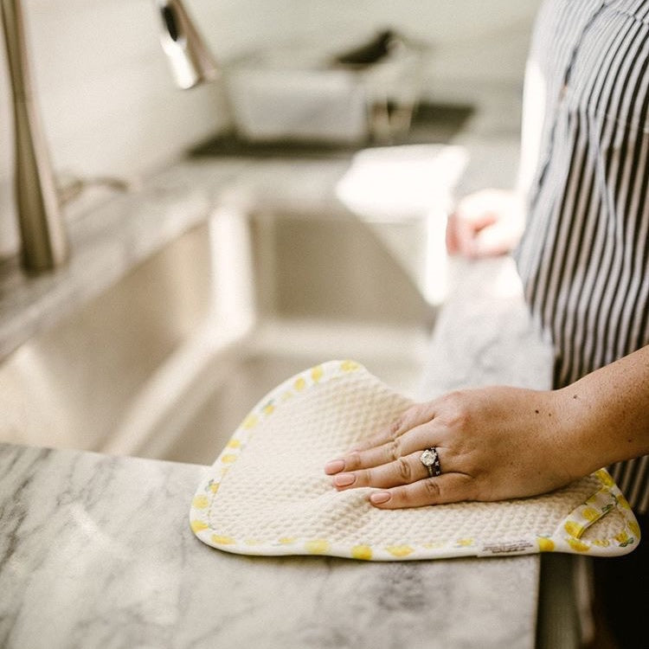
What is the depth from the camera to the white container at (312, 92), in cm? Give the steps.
Opposite edges: (227, 101), (422, 86)
Actual size parallel to the image plane: about 38.6 cm
Size in pixels = sqrt((422 - 227)^2 + (101 - 86)^2) = 196 px
Focal length: about 790 px
Distance = focal length * actual size / size in pixels = 790 * 38.6 / 196 = 155.6 cm
